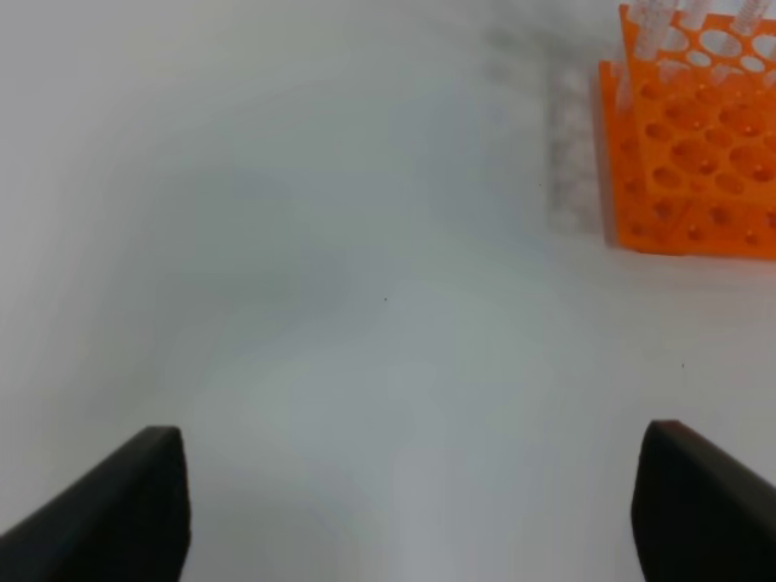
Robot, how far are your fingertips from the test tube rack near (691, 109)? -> About 437mm.
